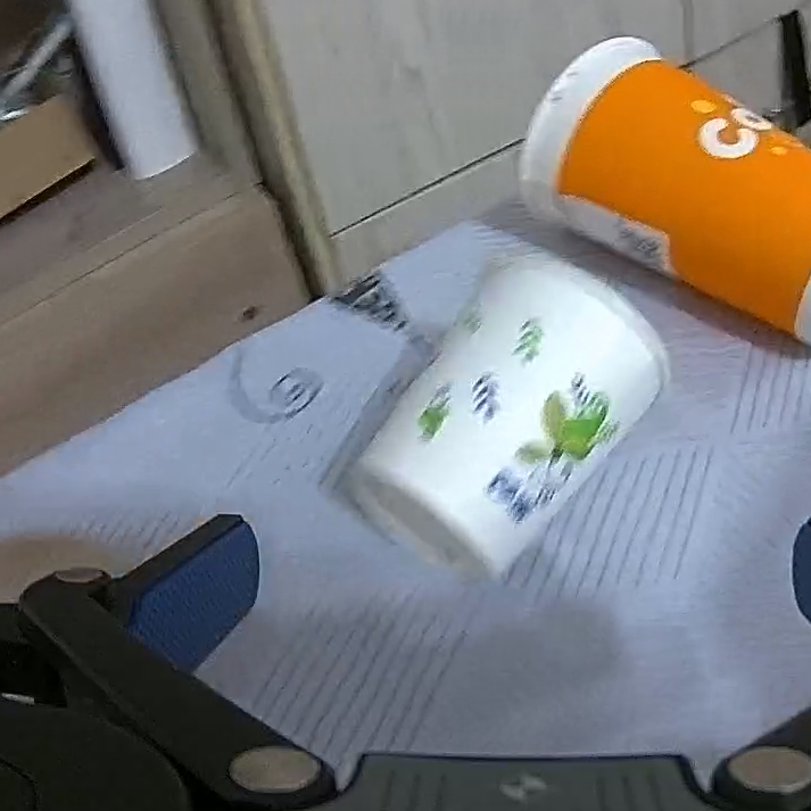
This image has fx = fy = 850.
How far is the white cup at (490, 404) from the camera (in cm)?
24.3
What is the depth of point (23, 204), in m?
0.626
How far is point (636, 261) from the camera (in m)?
0.333
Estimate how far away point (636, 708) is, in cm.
21.5
